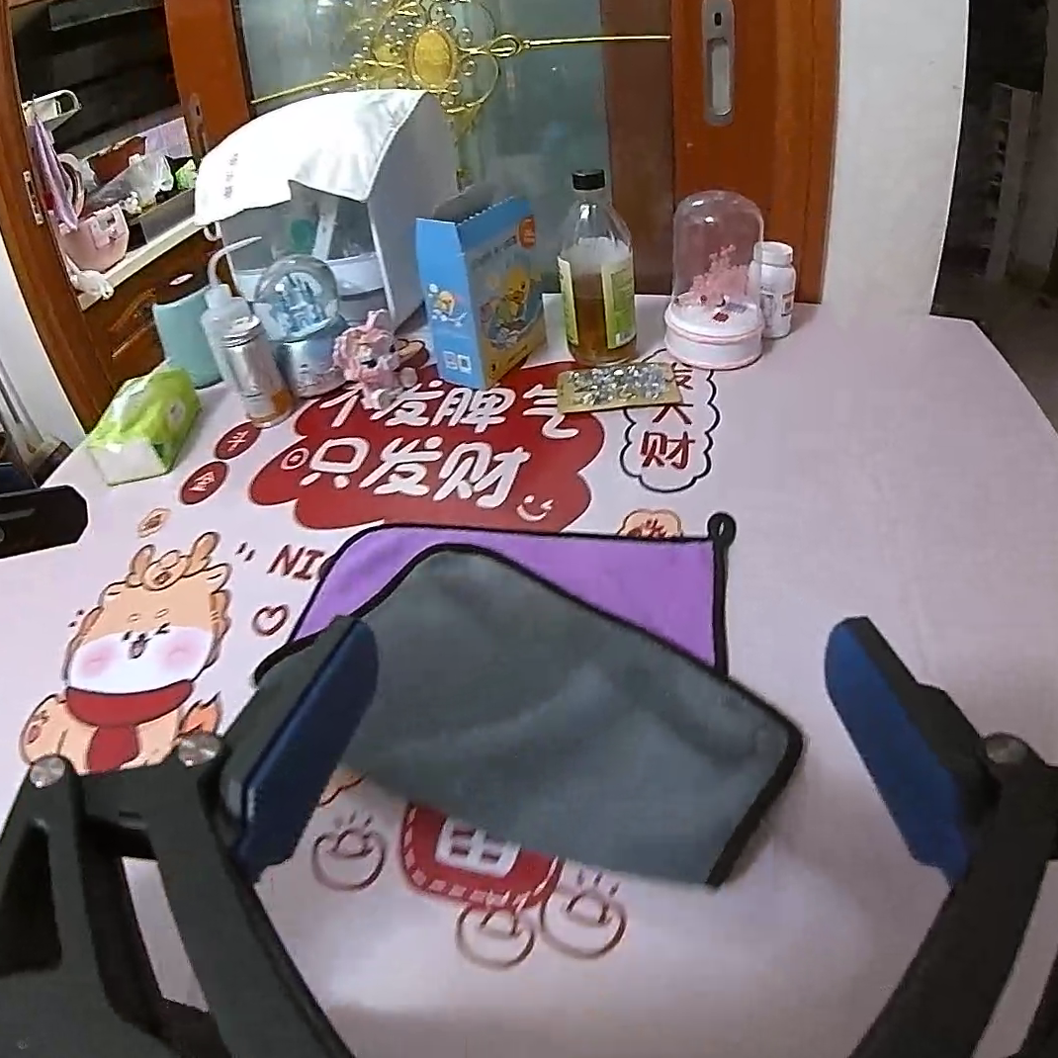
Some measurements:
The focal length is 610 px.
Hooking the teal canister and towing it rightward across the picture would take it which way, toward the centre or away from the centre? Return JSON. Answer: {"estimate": "toward the centre"}
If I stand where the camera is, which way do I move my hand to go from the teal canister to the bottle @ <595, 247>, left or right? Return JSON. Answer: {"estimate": "right"}
